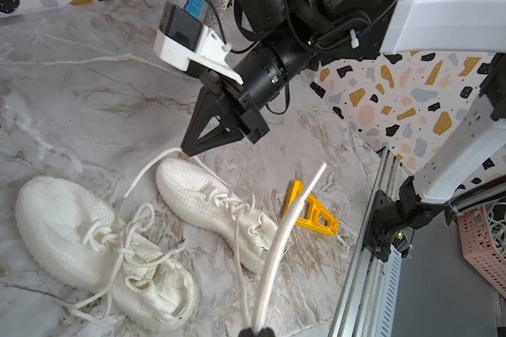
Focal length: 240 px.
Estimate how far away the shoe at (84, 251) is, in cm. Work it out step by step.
Actual span: about 20.1 cm
Opposite edges: (20, 233), (194, 284)
Span in pixels = sqrt((194 - 20)^2 + (284 - 233)^2) = 181 px
Depth = focal length * actual span / span in pixels = 240 * 20.1 / 181 = 26.7 cm
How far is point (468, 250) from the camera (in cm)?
71.8
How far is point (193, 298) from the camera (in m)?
0.29
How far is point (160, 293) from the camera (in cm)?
26.9
